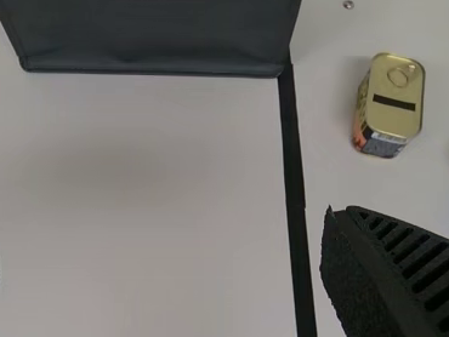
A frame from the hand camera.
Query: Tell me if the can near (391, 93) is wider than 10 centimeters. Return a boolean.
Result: False
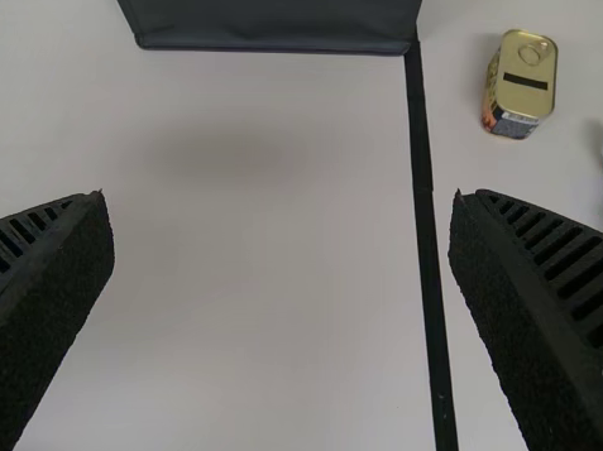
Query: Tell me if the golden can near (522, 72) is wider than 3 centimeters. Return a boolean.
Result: True
